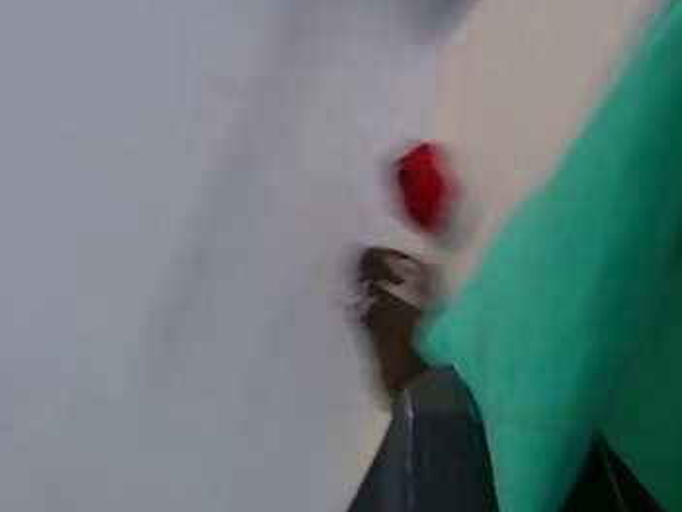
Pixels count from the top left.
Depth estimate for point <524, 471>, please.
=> I'd estimate 64 mm.
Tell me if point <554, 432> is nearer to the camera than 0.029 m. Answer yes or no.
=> No
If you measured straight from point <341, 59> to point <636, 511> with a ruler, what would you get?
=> It's about 764 mm.
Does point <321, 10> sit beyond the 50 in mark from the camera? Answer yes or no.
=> No
